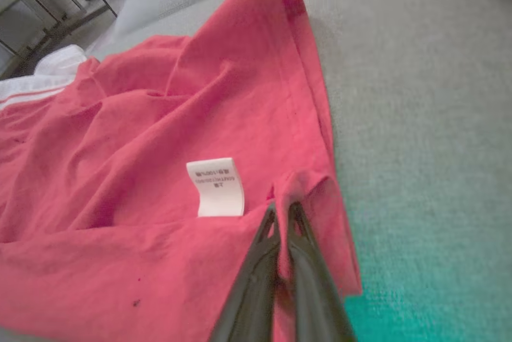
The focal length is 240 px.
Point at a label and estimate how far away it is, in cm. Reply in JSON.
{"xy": [215, 187], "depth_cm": 12.4}
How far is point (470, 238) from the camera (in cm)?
9.6
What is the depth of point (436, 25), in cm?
14.4
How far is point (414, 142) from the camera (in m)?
0.116
